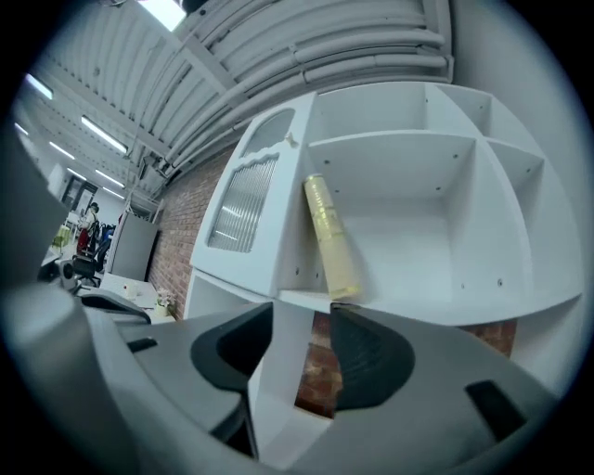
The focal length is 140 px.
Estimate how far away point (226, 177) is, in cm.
38.8
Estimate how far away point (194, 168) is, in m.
1.775
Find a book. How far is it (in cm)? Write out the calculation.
Location: (330, 237)
Edge pixels: (316, 240), (344, 233)
Span in pixels = sqrt((344 - 316)^2 + (240 - 233)^2) = 29 px
Physical span ≈ 4.5 cm
Depth = focal length * physical span / span in pixels = 140 * 4.5 / 29 = 21.7 cm
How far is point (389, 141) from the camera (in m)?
0.230
